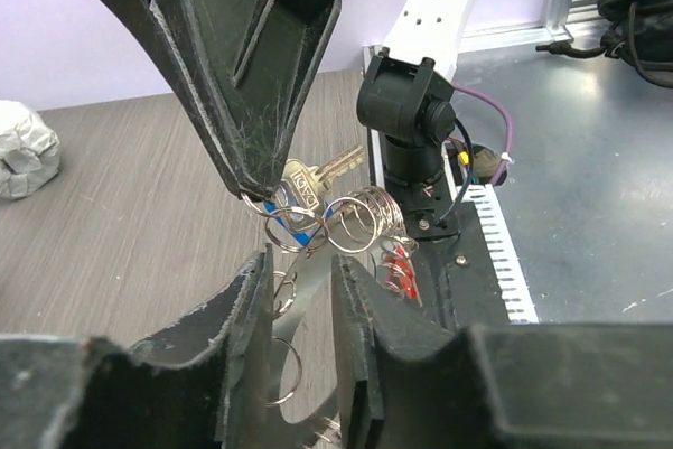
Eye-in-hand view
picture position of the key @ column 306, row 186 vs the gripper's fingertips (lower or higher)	higher
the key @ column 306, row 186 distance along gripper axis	2.6 centimetres
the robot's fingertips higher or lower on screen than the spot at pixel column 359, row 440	higher
